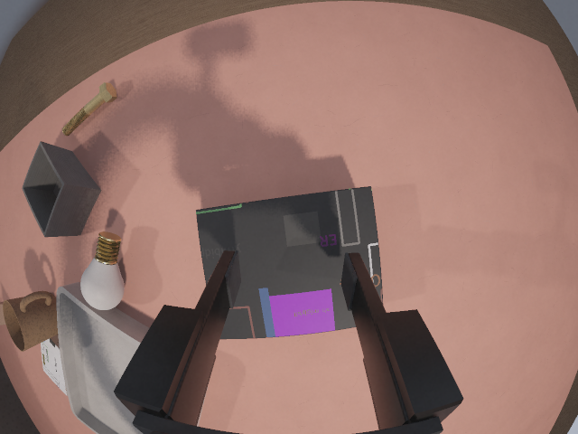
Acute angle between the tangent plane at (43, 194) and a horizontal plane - 89°
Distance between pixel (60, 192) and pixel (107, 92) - 5.1 inches
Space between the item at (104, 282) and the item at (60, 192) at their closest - 2.1 inches
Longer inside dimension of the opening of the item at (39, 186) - 3.5 inches
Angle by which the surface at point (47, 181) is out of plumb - 0°
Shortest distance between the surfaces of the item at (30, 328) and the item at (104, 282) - 4.0 inches
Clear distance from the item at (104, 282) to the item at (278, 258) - 3.9 inches
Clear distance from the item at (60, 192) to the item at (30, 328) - 3.7 inches
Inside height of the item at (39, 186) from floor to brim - 2.2 inches
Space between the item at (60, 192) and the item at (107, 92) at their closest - 0.8 inches
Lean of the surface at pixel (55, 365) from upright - 90°
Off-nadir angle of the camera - 3°
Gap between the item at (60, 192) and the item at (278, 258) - 6.0 inches
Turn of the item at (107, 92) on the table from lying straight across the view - 25°
